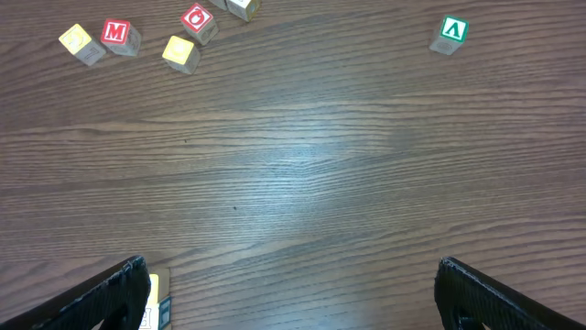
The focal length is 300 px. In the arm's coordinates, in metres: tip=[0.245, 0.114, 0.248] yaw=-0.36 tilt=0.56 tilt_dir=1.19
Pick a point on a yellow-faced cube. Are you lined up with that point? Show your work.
Yellow-faced cube: at (181, 56)
Spot straight below the gripper: (288, 221)
Offset right in the image ≈ -0.128 m
Offset up in the image ≈ 0.192 m
Image right, in the arm's axes = (cos(yaw), sin(yaw)) = (cos(-0.36), sin(-0.36)) = (0.936, -0.352)
Image up, in the arm's axes = (-sin(yaw), cos(yaw)) = (0.352, 0.936)
Move = offset right × image right + offset up × image up = -0.128 × (0.936, -0.352) + 0.192 × (0.352, 0.936) = (-0.052, 0.225) m
New position = tip + move = (0.245, 0.114) + (-0.052, 0.225) = (0.193, 0.339) m
Length of the move = √((-0.052)² + 0.225²) = 0.231 m
Lined up (within 0.02 m)? 0.231 ≥ 0.02, so no
